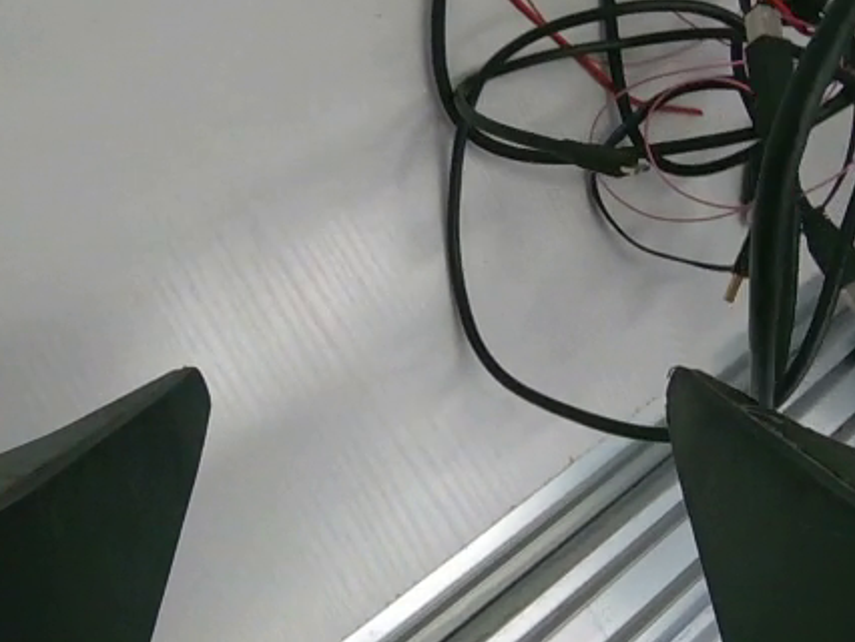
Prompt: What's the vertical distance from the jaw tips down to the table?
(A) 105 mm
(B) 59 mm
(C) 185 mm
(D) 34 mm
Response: (C) 185 mm

